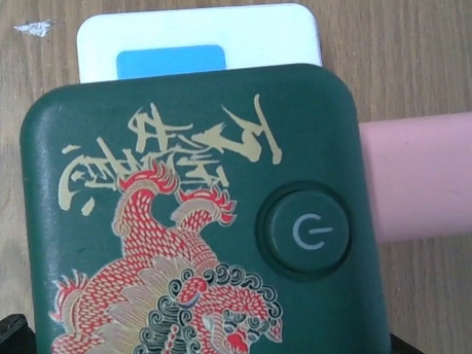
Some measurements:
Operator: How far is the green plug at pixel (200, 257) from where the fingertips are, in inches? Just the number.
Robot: 1.7
